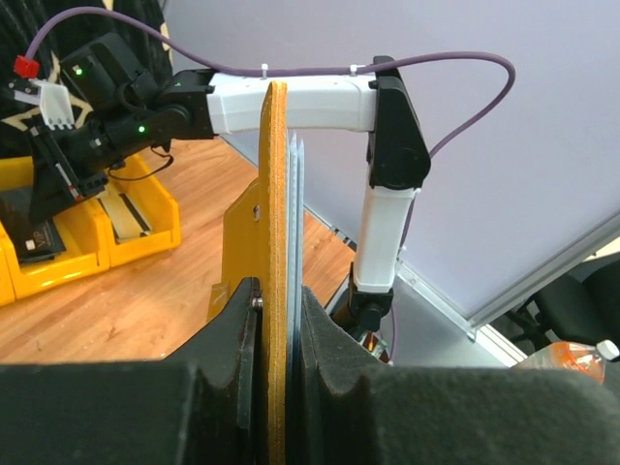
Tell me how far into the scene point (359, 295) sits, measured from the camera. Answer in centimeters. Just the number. 63.0
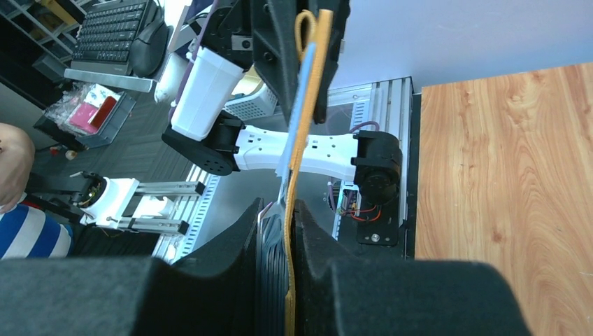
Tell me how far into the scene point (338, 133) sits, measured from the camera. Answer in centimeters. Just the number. 70.4
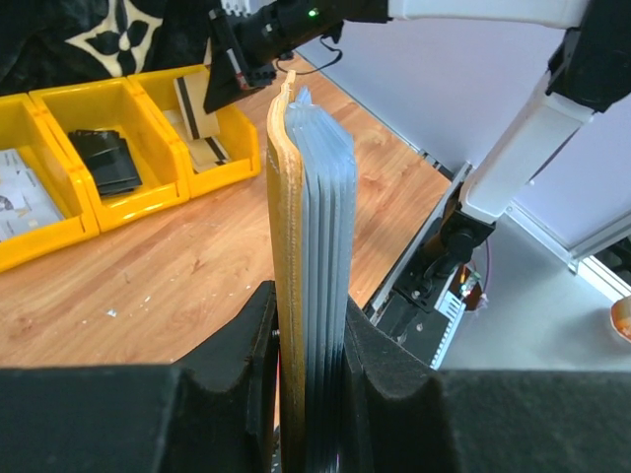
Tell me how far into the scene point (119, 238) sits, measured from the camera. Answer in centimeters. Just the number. 52.4
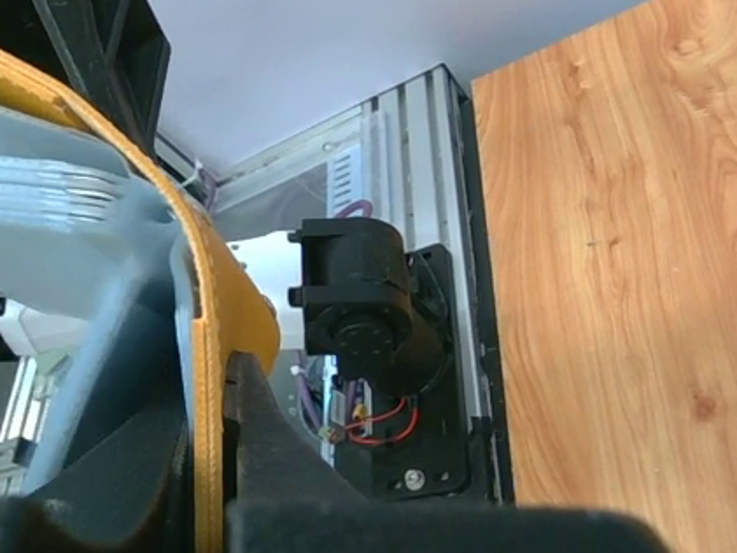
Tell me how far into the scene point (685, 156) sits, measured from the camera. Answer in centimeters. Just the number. 54.7
